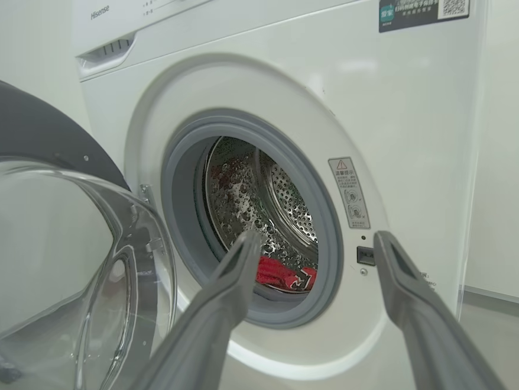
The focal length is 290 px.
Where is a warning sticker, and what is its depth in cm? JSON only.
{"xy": [350, 193], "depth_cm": 29.5}
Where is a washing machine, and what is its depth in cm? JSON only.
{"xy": [400, 118], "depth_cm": 23.1}
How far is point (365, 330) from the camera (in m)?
0.341
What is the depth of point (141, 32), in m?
0.351
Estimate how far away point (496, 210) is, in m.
0.725
